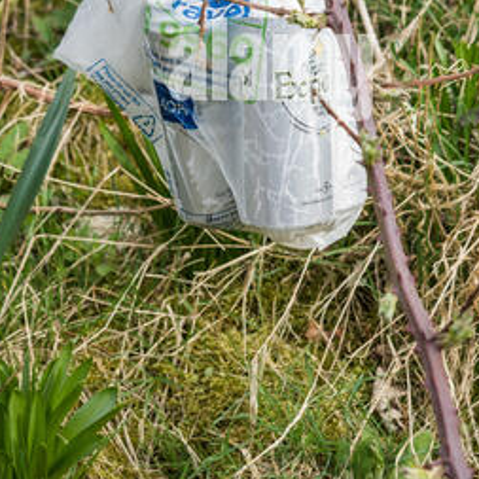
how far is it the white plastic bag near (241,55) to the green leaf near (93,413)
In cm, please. 20.1 centimeters.
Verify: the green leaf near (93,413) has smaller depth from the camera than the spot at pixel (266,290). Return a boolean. True
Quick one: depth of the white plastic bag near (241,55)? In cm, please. 81.8 centimeters.
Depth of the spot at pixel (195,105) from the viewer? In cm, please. 82.8 centimeters.
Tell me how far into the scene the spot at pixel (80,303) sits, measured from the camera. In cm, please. 91.9 centimeters.
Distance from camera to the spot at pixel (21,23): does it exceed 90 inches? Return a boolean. False
